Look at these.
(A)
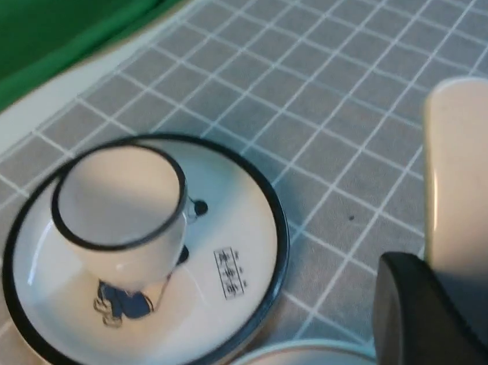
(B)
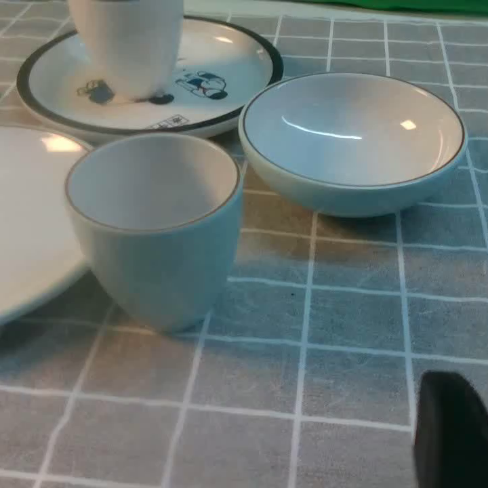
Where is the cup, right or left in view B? left
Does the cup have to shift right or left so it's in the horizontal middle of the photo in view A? right
